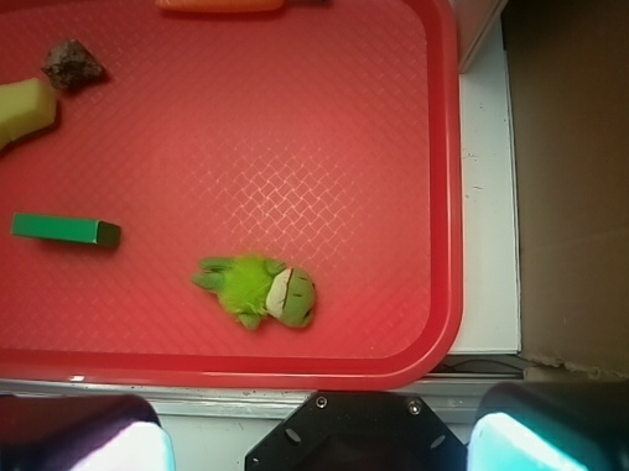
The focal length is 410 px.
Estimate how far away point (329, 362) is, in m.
0.28
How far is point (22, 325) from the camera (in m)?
0.29
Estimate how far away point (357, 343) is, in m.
0.28
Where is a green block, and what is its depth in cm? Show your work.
Location: (65, 230)
Opposite edges: (14, 222), (121, 237)
Size in pixels = sqrt((121 - 14)^2 + (237 - 222)^2) = 108 px
True size: about 6.9 cm
Depth = focal length * true size / size in pixels = 410 * 6.9 / 108 = 26.2 cm
